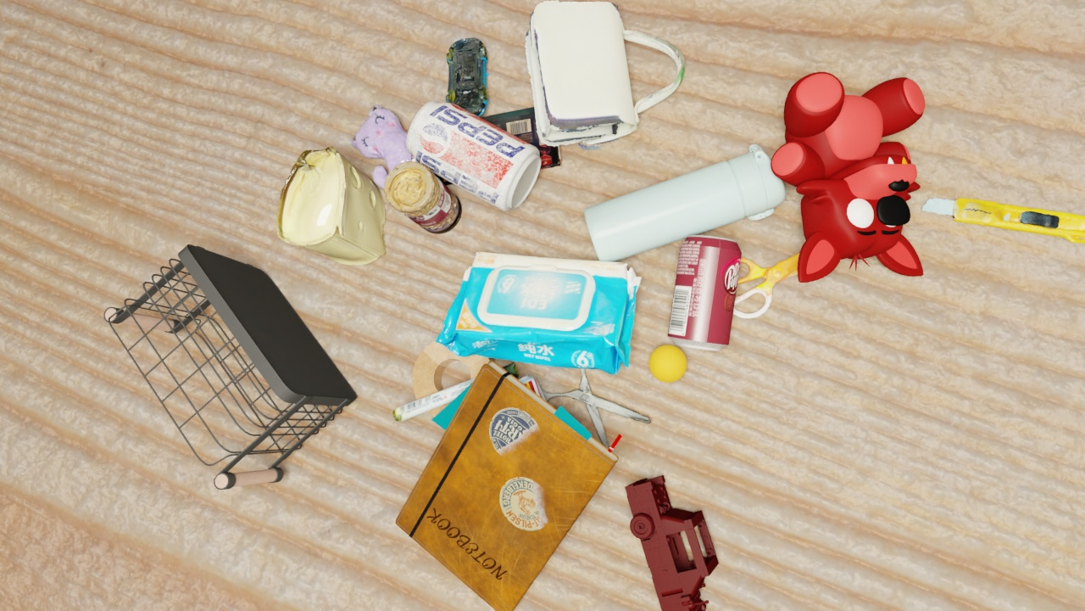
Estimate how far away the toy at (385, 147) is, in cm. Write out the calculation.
Opposite edges: (375, 106), (383, 188)
Real size ≈ 9.8 cm
Size in the image = √((383 - 375)² + (188 - 106)²) = 82 px
Focal length ≈ 780 px
Depth = focal length · real size / size in the image = 780 · 9.8 / 82 = 93.2 cm
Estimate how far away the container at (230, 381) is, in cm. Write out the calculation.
Opposite edges: (142, 286), (283, 477)
Real size ≈ 26.1 cm
Size in the image = √((283 - 142)² + (477 - 286)²) = 237 px
Depth = focal length · real size / size in the image = 780 · 26.1 / 237 = 85.9 cm
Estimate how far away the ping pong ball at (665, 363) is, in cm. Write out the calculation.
Opposite edges: (648, 363), (687, 363)
Real size ≈ 4.1 cm
Size in the image = 687 - 648 = 39 px
Depth = focal length · real size / size in the image = 780 · 4.1 / 39 = 82.0 cm
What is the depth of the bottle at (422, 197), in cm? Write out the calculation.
Opposite edges: (388, 172), (457, 221)
Real size ≈ 9.5 cm
Size in the image = √((457 - 388)² + (221 - 172)²) = 85 px
Depth = focal length · real size / size in the image = 780 · 9.5 / 85 = 87.2 cm
